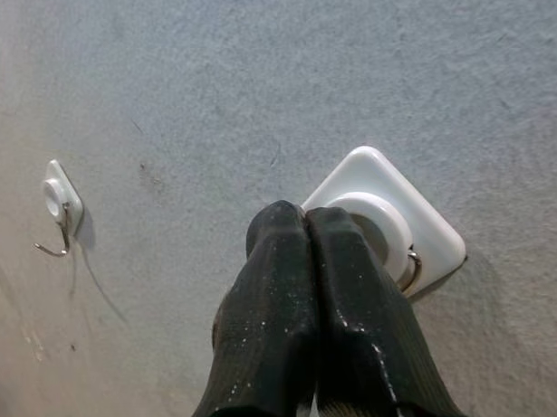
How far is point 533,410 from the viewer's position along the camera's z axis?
3.95 inches

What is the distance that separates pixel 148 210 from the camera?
189 millimetres

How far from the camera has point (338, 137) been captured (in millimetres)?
112

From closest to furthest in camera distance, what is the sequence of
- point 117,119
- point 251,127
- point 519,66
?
point 519,66 → point 251,127 → point 117,119

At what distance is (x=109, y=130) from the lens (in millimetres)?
190

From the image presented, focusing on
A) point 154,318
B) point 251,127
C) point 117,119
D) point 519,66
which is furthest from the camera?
point 154,318

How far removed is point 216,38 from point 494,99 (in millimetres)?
92

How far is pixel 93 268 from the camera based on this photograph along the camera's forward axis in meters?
0.252

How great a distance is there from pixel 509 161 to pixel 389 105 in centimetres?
3.2

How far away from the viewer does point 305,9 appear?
0.347 feet

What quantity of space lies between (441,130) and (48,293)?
356mm

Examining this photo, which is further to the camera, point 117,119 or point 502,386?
point 117,119

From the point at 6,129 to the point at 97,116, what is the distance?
133mm

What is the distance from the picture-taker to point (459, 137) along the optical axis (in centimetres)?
9.1

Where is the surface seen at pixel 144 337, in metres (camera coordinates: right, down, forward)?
(-0.086, 0.083, 0.236)

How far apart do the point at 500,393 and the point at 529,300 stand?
0.031 m

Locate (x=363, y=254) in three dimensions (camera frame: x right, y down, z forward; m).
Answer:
(0.019, 0.010, 0.080)

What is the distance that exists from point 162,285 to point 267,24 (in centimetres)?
14.6

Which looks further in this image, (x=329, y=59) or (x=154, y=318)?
(x=154, y=318)

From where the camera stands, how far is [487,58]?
0.082m

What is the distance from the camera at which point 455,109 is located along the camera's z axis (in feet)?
0.294

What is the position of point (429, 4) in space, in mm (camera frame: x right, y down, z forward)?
(36, -48, 86)
